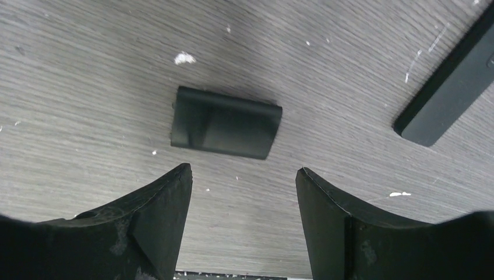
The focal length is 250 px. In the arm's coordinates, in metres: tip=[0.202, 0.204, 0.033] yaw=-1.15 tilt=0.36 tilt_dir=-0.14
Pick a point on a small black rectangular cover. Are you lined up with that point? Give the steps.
Small black rectangular cover: at (226, 122)
Going straight down, the gripper lands at: (238, 152)
Gap right in the picture: about -0.006 m
Gap up in the picture: about 0.023 m
Picture right, in the arm's axes = (cos(yaw), sin(yaw)) = (cos(-1.15), sin(-1.15)) = (0.408, -0.913)
Picture up, in the arm's axes = (-sin(yaw), cos(yaw)) = (0.913, 0.408)
Move = gap right * picture right + gap up * picture up = -0.006 * (0.408, -0.913) + 0.023 * (0.913, 0.408) = (0.019, 0.015) m
Goal = tip + move = (0.202, 0.204) + (0.019, 0.015) = (0.221, 0.219) m
Distance to move = sqrt(0.019^2 + 0.015^2) = 0.024 m
Lined up (within 0.02 m)? 0.024 >= 0.02, so no
